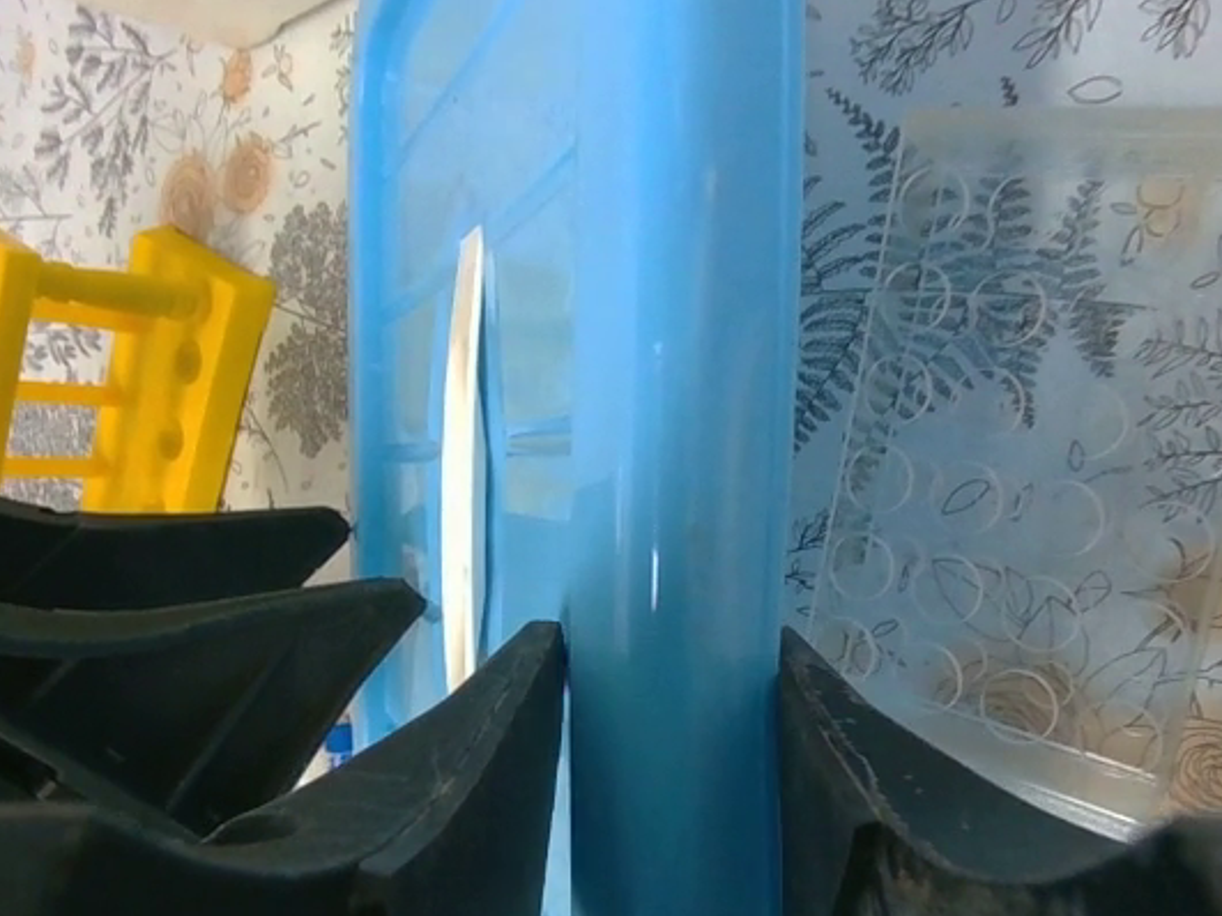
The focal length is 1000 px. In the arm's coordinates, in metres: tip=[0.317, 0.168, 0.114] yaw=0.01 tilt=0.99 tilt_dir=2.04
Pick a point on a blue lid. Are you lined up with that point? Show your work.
Blue lid: at (643, 182)
Going straight down, the gripper lands at: (917, 588)
Gap right in the picture ≈ 0.017 m, after correcting for the viewing angle (in raw pixels, the point is left of the landing spot)
Gap up in the picture ≈ 0.059 m
Picture right, in the arm's axes = (cos(yaw), sin(yaw)) = (cos(0.01), sin(0.01)) = (1.000, 0.010)
Picture up, in the arm's axes = (-sin(yaw), cos(yaw)) = (-0.010, 1.000)
Move = gap right · picture right + gap up · picture up = 0.017 · (1.000, 0.010) + 0.059 · (-0.010, 1.000) = (0.016, 0.059) m
New position = tip + move = (0.317, 0.168) + (0.016, 0.059) = (0.333, 0.227) m
Distance to move = √(0.016² + 0.059²) = 0.061 m
Lined up (within 0.02 m)? 0.061 ≥ 0.02, so no
